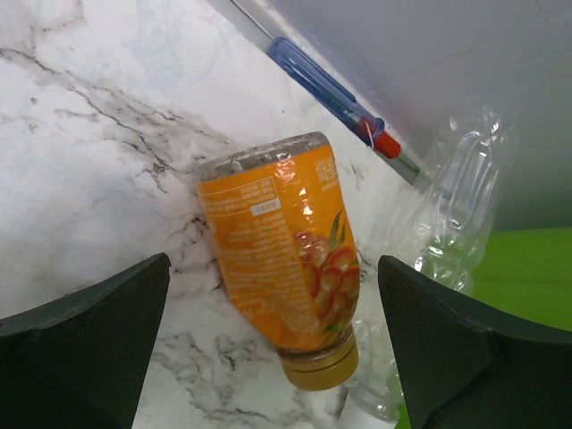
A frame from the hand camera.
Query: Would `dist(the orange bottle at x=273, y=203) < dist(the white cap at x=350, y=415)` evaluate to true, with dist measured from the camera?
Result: yes
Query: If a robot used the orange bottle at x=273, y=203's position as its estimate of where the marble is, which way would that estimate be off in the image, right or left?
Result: right
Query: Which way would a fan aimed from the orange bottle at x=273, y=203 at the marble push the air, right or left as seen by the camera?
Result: left
